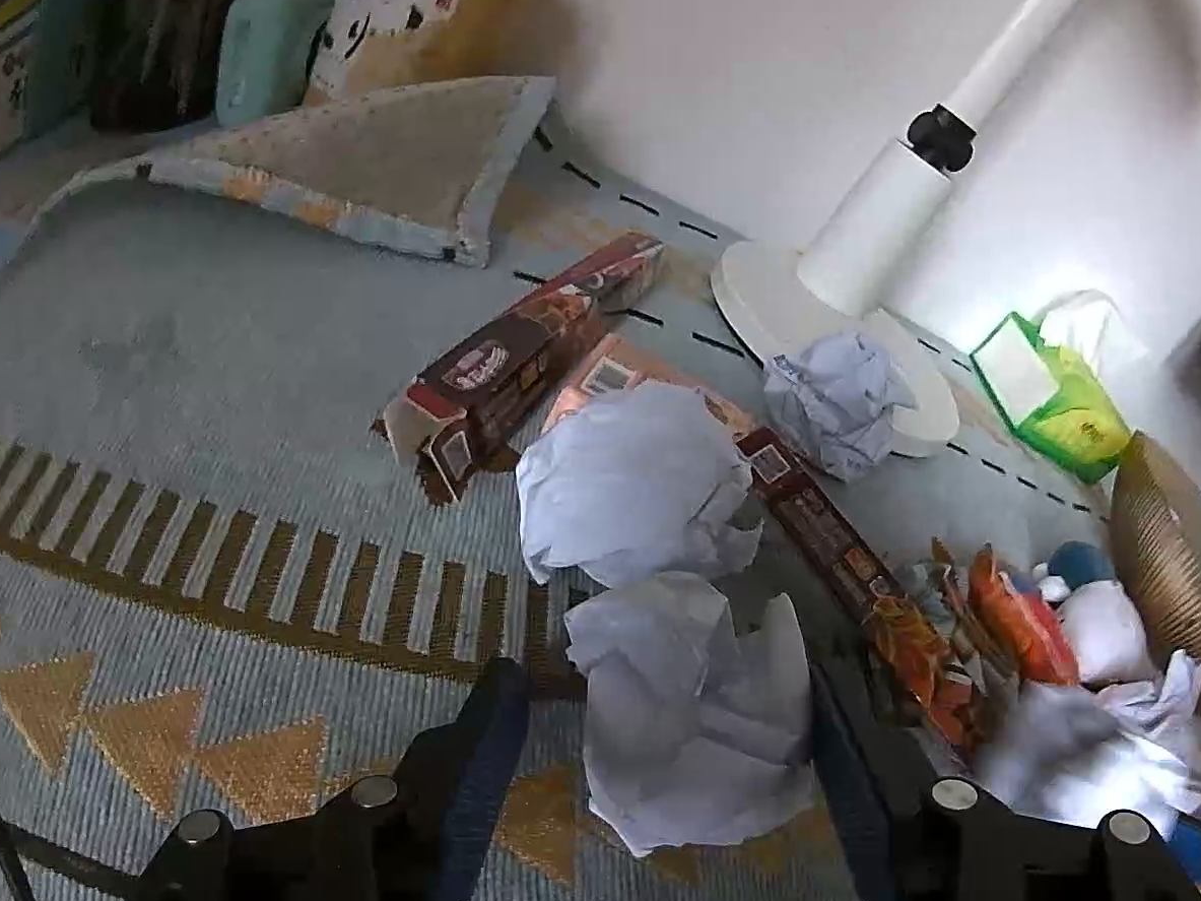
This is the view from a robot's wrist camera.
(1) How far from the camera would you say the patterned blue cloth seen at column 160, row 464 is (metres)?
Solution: ~0.113m
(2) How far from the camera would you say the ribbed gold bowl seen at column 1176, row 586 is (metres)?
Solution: ~0.265m
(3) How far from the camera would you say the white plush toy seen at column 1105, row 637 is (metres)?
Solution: ~0.220m
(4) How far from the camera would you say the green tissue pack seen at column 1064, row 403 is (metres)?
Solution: ~0.369m
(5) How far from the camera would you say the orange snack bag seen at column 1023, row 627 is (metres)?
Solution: ~0.196m
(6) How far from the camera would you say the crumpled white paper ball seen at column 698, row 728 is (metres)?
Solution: ~0.099m
